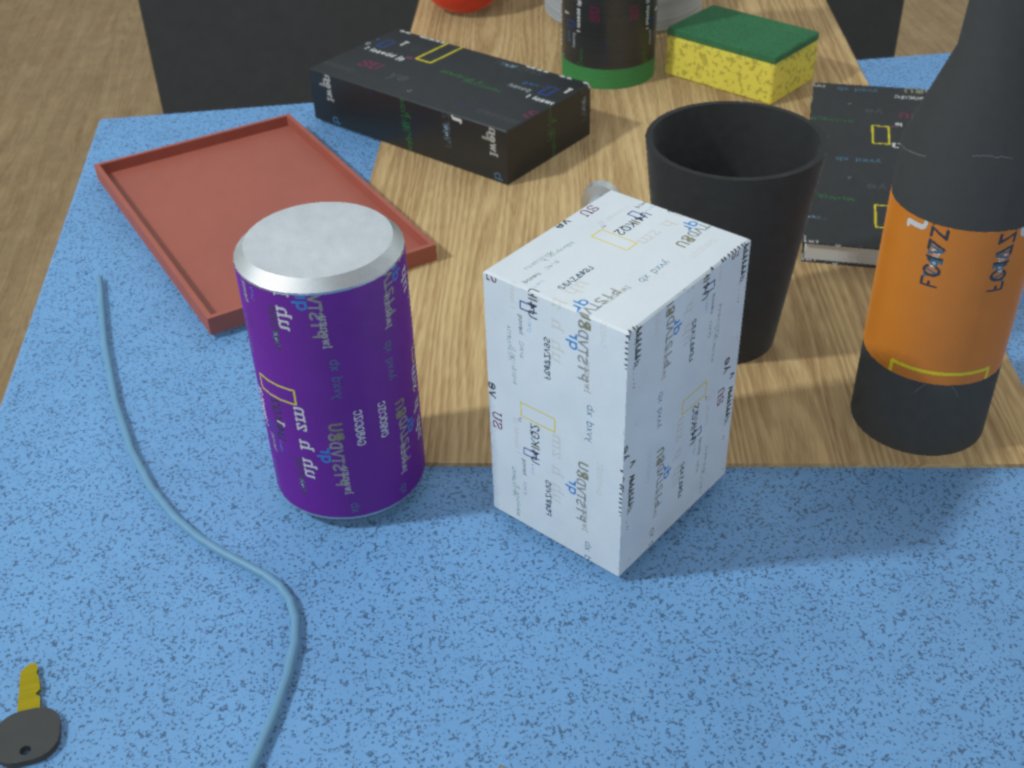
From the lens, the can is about 45 cm away.
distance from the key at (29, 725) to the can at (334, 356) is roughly 17 cm
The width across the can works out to 6 cm.
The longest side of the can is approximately 13 cm.
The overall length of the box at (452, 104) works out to 19 cm.
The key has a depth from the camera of 42 cm.
